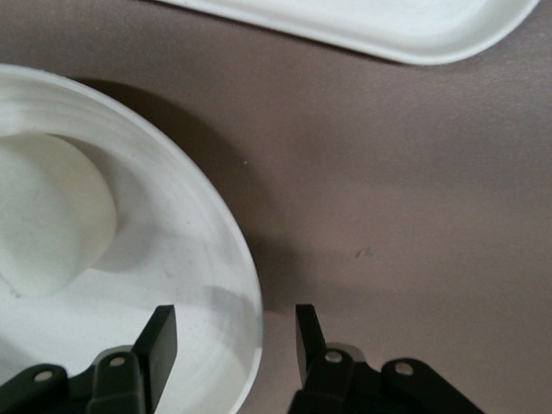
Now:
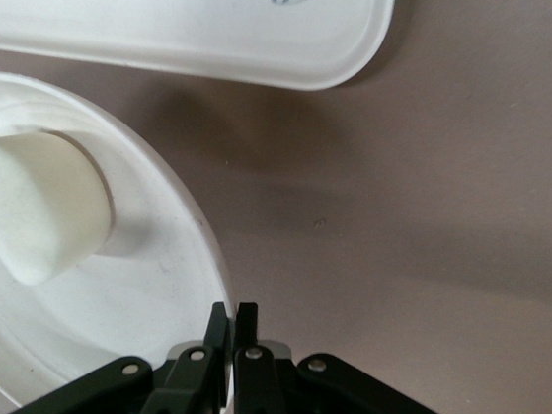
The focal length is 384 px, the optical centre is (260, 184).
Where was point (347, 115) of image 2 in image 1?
[436, 110]
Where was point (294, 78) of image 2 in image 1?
[390, 48]
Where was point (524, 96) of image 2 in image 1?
out of view
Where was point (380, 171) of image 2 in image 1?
[463, 187]
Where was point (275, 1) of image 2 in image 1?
out of view
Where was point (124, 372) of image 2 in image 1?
on the gripper
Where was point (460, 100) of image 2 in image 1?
out of view
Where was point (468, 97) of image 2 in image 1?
out of view
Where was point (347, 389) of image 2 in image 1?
on the gripper
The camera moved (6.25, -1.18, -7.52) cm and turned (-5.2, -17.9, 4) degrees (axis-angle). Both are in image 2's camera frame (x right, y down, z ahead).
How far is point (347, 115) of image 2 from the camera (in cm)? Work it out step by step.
In image 1: (436, 110)
Lens distortion: small
Without the rotation = (436, 110) rotated by (5.2, 17.9, -4) degrees = (611, 30)
Parallax in x = 611 − 347 = 264 px
Pixels from centre = 611 − 260 = 351 px
Depth = (focal length × move right − pixels from centre × move ahead) / parallax = (384 × 6.25 − 351 × (-7.52)) / 264 = (2400 − (-2639.52)) / 264 = 5039.52 / 264 = 19.1 cm
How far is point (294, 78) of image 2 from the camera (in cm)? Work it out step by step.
In image 1: (390, 48)
Lens distortion: small
Without the rotation = (390, 48) rotated by (5.2, 17.9, -4) degrees = (541, -38)
Parallax in x = 541 − 294 = 247 px
Pixels from centre = 541 − 260 = 281 px
Depth = (focal length × move right − pixels from centre × move ahead) / parallax = (384 × 6.25 − 281 × (-7.52)) / 247 = (2400 − (-2113.12)) / 247 = 4513.12 / 247 = 18.3 cm
